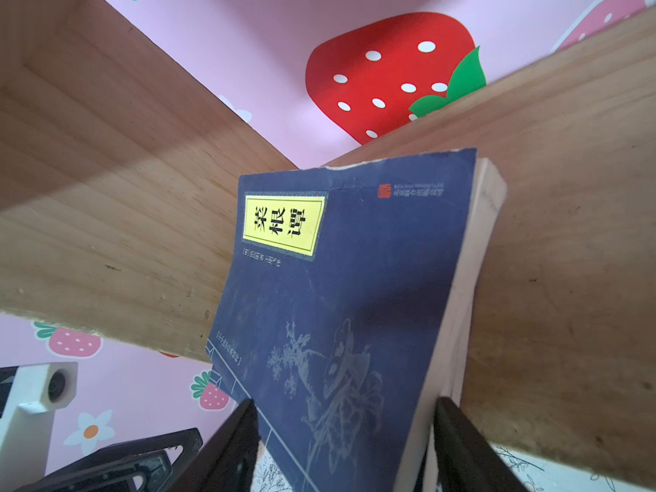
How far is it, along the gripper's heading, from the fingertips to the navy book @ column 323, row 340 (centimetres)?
3.9cm
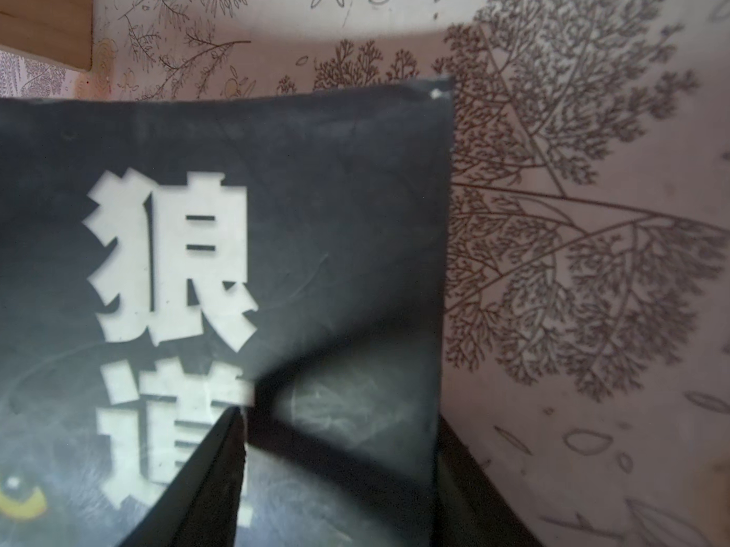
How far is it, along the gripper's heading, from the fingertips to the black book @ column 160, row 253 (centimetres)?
1.6cm
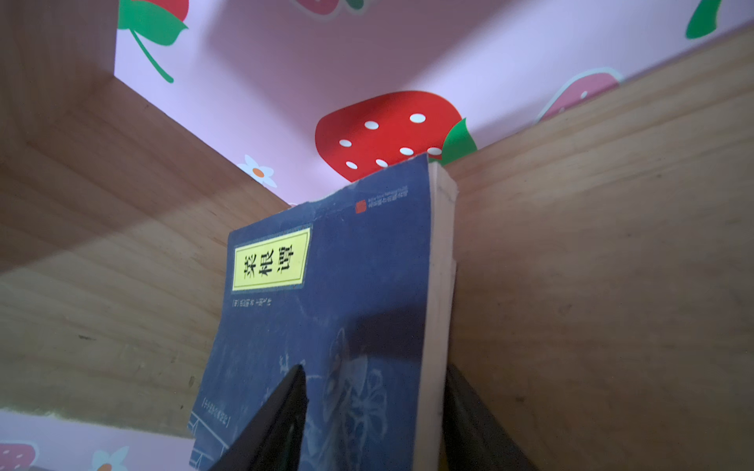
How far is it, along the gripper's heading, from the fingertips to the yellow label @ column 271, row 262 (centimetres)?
7.4cm
